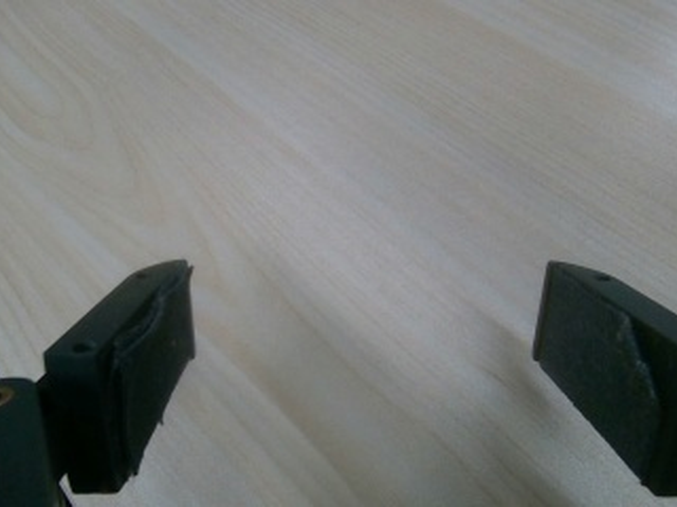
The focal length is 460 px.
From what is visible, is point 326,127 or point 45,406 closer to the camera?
point 45,406

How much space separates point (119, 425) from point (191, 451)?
5.8 centimetres

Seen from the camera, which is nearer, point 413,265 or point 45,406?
point 45,406

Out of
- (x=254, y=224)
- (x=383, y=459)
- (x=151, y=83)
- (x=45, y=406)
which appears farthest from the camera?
(x=151, y=83)

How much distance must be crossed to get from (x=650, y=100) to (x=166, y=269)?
148 mm

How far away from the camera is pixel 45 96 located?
6.79 inches

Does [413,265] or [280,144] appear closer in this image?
[413,265]

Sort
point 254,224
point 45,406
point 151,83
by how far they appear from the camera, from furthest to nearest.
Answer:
point 151,83, point 254,224, point 45,406

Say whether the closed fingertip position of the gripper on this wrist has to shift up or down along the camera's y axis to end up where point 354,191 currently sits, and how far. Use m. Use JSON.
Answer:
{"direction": "up", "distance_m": 0.026}

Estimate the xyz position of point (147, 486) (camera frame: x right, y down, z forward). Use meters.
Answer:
(-0.048, 0.059, 0.113)

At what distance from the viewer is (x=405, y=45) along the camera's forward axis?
162 millimetres

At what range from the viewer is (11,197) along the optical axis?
0.15 m

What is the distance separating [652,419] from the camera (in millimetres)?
65

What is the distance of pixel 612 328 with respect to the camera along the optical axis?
7.3cm

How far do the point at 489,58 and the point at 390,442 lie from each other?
0.413 feet

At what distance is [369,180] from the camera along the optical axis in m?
0.14

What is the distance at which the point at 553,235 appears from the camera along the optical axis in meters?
0.13

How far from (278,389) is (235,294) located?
0.099ft

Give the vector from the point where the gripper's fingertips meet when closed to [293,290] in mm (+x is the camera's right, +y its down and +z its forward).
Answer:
(-17, 4, 18)

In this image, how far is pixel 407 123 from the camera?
0.488 feet

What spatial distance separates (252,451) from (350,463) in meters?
0.03

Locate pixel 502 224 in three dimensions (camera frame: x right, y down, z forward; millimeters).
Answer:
(46, -8, 131)

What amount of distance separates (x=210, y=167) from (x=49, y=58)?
9.5 cm

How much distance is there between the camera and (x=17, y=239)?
0.15 metres

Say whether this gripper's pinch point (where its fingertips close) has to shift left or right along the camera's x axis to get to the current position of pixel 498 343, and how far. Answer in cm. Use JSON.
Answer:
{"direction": "right", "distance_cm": 3.6}

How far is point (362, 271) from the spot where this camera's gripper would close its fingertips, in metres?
0.02

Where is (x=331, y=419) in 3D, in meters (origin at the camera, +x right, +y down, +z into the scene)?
(-0.002, 0.042, 0.115)
